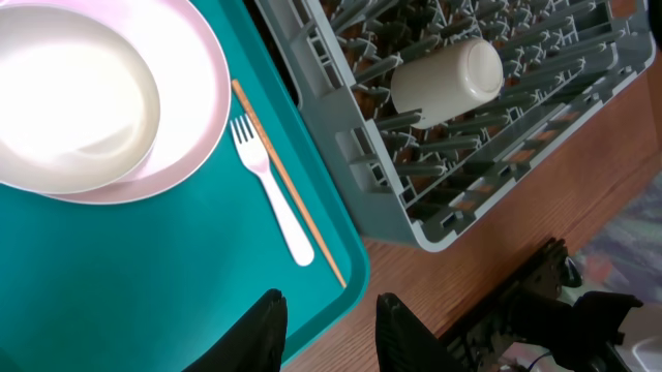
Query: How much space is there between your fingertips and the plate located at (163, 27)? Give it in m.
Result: 0.285 m
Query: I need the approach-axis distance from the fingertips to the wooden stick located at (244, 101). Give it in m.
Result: 0.243 m
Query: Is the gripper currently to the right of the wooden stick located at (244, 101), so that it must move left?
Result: yep
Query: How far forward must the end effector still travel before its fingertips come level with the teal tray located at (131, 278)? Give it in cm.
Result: 14.6 cm
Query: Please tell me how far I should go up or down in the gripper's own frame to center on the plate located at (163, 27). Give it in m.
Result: 0.069 m up
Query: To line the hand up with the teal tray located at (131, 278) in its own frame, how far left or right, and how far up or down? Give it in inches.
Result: 6.6 in to the left, 4.7 in down
